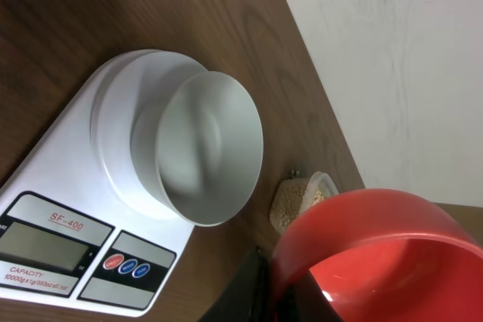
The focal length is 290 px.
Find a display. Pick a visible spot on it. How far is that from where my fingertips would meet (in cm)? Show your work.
Where the fingertips would meet: at (272, 265), depth ~ 9.5 cm
Display: at (25, 243), depth ~ 18.0 cm
Ahead = object depth - fingertip depth = 18.0 - 9.5 = 8.5 cm
Right of the fingertips ~ -15.5 cm
Down from the fingertips ~ 1.7 cm
Distance = sqrt(ahead**2 + right**2 + down**2) = sqrt(8.5**2 + (-15.5)**2 + 1.7**2) = 17.8 cm
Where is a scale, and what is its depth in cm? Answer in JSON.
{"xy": [85, 238], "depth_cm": 21.0}
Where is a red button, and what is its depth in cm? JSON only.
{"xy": [115, 259], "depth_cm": 23.2}
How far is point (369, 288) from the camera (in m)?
0.112
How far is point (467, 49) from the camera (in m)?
0.443
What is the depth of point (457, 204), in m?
0.886
